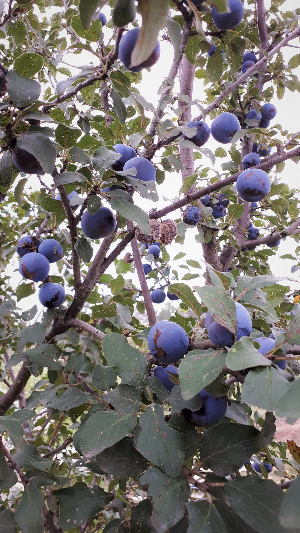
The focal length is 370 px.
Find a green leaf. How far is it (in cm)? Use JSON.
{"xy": [159, 441], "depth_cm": 24.4}
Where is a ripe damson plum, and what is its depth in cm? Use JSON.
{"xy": [224, 332], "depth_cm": 25.0}
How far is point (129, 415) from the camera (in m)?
0.270
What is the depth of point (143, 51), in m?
0.176
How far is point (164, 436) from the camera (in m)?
0.247
